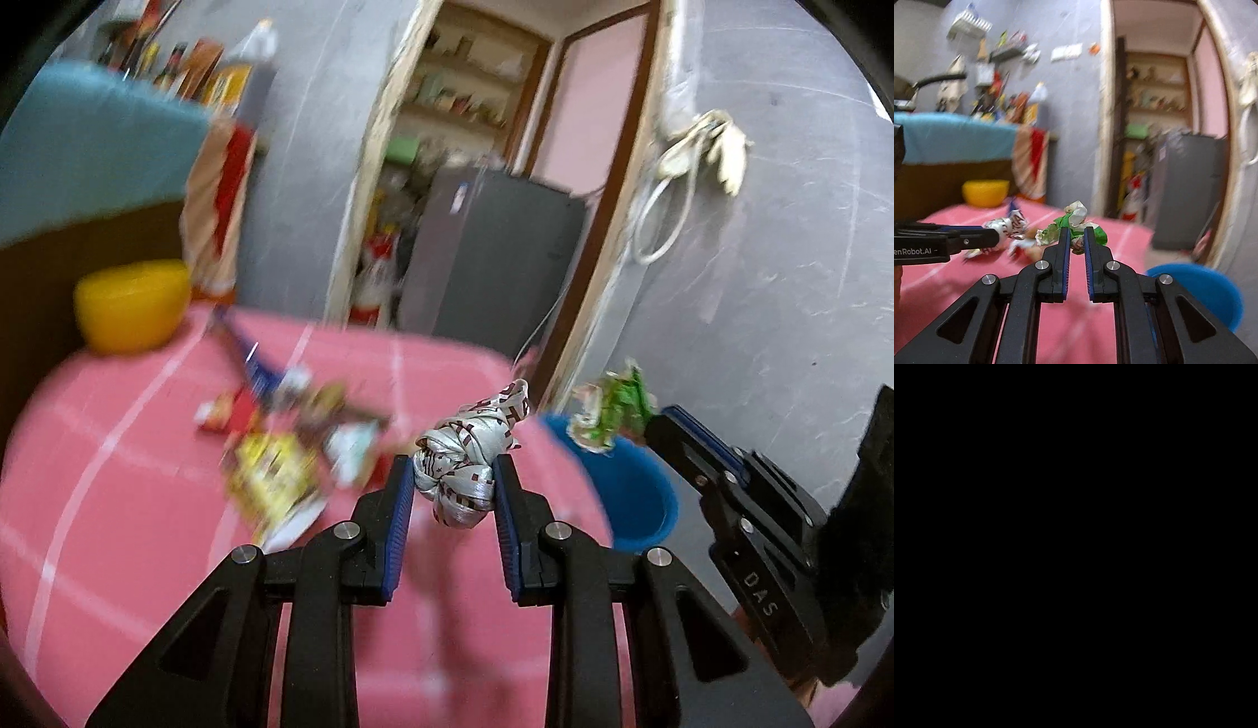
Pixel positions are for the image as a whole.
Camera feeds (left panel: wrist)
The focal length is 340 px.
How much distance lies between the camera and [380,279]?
1630 millimetres

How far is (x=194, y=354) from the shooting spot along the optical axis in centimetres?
25.5

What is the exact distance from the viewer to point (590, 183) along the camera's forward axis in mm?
1196

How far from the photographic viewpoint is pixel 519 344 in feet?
4.624

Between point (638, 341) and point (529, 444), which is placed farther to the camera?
point (638, 341)

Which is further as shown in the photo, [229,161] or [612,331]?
[612,331]

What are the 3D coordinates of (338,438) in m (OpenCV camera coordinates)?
(-0.071, 0.040, 0.210)

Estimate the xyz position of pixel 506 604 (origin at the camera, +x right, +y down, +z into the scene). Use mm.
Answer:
(32, 123, 156)

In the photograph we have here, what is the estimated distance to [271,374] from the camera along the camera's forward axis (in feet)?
0.789

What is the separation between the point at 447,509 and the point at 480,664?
9.6 cm

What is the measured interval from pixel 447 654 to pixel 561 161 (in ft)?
6.037

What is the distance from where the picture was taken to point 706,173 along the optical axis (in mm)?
642

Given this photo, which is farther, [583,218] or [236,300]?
[583,218]

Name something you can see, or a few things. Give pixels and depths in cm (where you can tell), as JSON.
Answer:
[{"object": "crumpled silver wrapper", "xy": [467, 454], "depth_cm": 11.9}, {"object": "green-and-white crumpled wrapper", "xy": [612, 412], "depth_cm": 14.6}, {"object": "blue bucket", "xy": [632, 493], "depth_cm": 47.2}, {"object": "pink checked tablecloth", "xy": [139, 505]}]

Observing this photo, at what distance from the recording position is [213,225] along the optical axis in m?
0.407

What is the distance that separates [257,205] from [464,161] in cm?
152.7

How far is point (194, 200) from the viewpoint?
33.1cm

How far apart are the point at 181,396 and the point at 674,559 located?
302 mm
